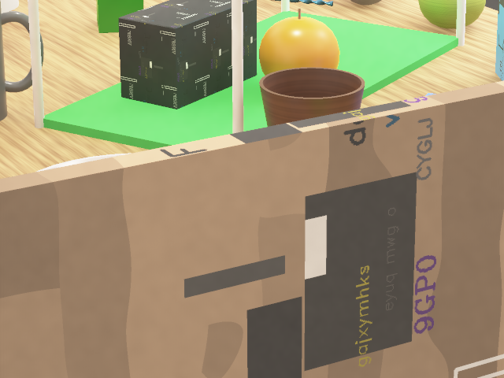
[request] Determine whether the spot at pixel 171,105 or the spot at pixel 118,5 is closer to the camera.
[reply] The spot at pixel 171,105
[request] How distant is the spot at pixel 326,113 from the box at 183,50, in cm?
[reply] ~22 centimetres
[request] What distance is the box at 183,50 from the camera at, in cm?
[reply] ~154 centimetres
[request] How far off is the spot at pixel 328,42 from whoever took this picture, in cm?
[reply] ~157 centimetres
